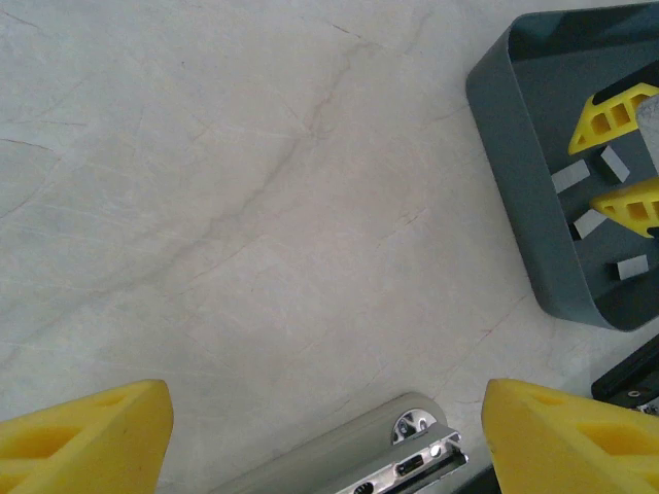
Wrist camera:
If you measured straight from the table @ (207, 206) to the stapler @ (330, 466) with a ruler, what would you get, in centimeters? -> 13.5 cm.
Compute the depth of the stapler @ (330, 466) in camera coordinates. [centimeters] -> 19.0 cm.
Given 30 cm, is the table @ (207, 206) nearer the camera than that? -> Yes.
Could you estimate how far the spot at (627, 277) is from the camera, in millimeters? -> 272 mm.
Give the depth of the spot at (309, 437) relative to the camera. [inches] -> 7.4 in.
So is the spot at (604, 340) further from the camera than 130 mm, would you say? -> Yes.
